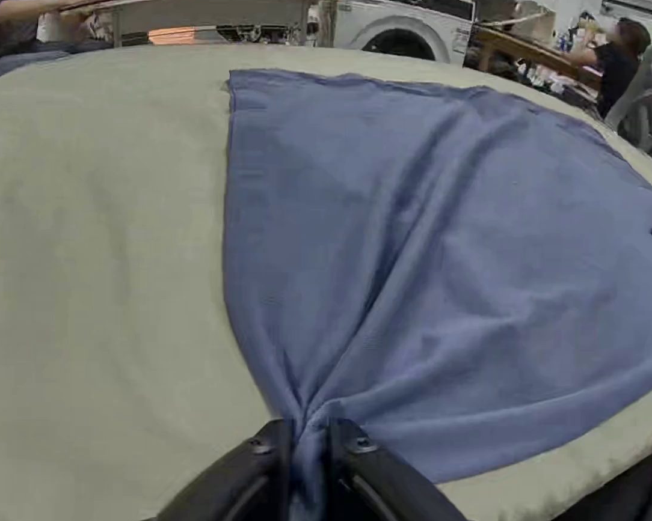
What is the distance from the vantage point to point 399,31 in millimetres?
1205

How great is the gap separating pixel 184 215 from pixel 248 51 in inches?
27.44

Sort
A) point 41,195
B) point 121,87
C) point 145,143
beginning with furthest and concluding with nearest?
point 121,87
point 145,143
point 41,195

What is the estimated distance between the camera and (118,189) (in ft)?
0.626

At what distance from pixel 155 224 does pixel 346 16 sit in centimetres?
136.1

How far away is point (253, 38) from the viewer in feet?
4.777

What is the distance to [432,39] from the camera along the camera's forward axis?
1.227m

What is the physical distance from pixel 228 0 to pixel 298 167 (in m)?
1.113

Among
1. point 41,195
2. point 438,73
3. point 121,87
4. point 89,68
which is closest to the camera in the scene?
point 41,195

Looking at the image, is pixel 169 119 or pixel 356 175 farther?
pixel 169 119

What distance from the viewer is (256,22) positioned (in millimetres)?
1103

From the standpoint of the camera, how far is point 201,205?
0.190m

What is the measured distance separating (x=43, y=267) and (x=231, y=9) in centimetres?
125.1

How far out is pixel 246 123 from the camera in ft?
0.880

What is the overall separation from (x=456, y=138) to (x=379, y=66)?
0.490 metres

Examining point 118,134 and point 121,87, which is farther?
point 121,87

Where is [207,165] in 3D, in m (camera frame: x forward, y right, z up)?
(0.223, -0.082, 0.067)

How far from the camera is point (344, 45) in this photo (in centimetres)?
122.8

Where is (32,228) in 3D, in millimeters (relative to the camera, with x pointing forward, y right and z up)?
(156, -177, 22)

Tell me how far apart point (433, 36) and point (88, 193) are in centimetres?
150.6

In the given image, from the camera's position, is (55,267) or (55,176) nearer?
(55,267)

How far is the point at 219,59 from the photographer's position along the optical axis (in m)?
0.562

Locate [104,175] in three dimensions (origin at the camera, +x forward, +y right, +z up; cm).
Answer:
(20.1, -15.3, 6.1)
